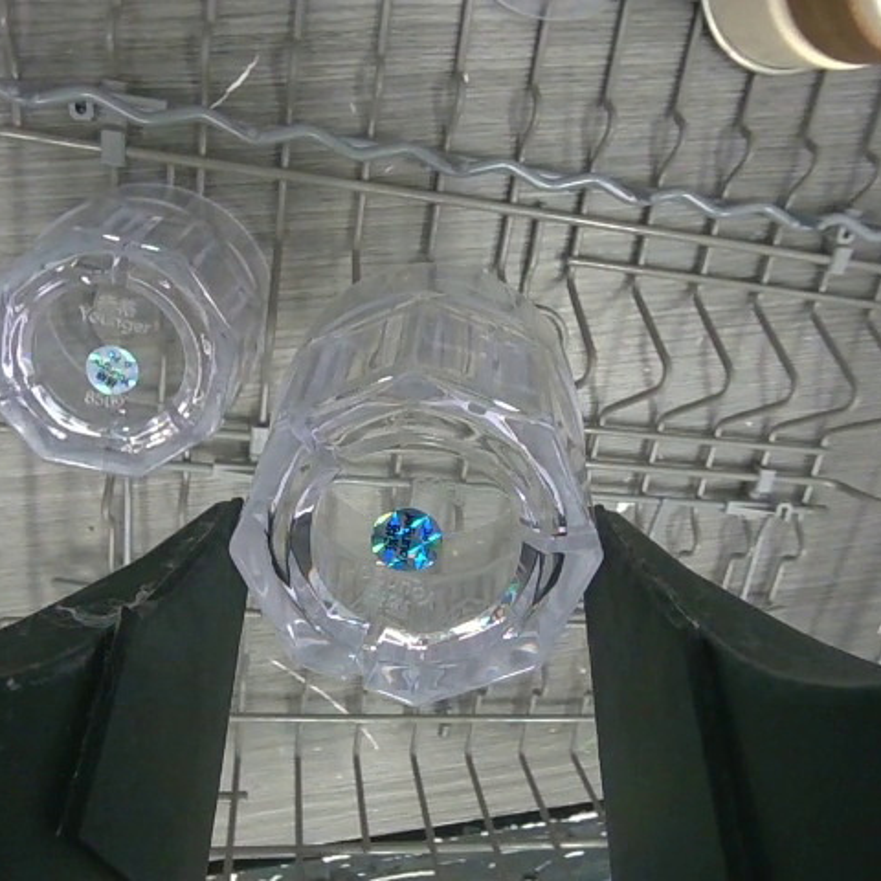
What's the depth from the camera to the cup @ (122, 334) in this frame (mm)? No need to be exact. 188 mm
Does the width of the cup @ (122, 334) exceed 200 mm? no
